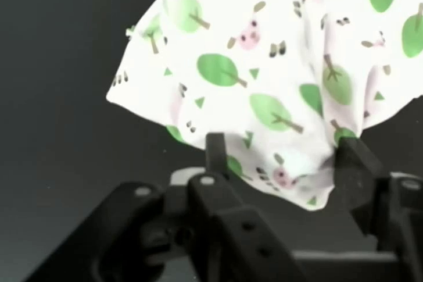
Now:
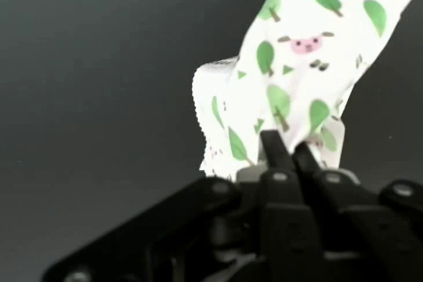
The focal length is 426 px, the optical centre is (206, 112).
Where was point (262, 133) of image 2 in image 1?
moved
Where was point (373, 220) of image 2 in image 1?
on the gripper
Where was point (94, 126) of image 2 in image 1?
out of view
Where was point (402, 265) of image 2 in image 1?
on the gripper
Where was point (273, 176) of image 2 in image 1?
on the gripper
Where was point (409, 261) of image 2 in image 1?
on the gripper
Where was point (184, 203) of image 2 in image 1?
on the gripper
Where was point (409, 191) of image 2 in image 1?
on the gripper
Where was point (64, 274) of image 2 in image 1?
on the gripper
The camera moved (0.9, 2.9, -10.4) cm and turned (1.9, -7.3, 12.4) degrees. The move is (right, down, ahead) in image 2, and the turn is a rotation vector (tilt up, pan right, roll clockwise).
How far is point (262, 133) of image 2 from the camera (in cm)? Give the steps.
In image 1: it moved, so can't triangulate
Depth: about 16.4 cm
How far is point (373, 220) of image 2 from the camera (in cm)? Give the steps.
In image 1: it moves with the camera, so can't triangulate
Depth: about 10.0 cm
